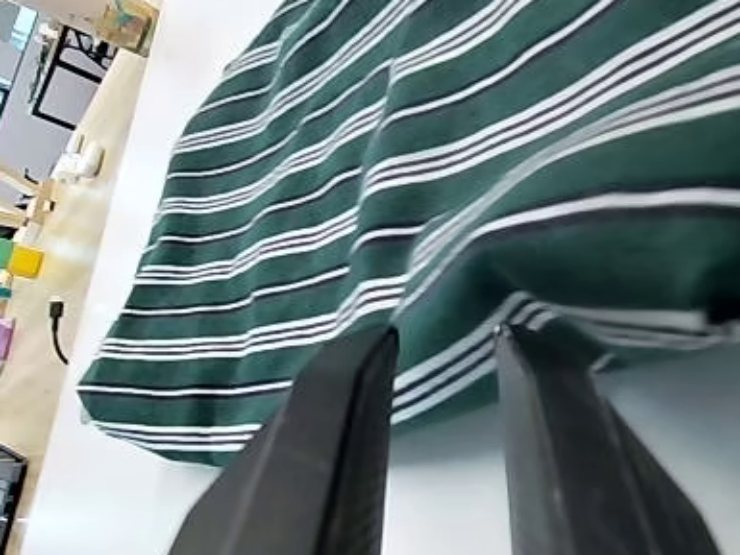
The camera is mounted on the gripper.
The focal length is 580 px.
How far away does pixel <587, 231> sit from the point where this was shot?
About 8.9 centimetres.
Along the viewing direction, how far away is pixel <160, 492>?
About 28.5 centimetres.
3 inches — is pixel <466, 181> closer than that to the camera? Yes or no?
No.
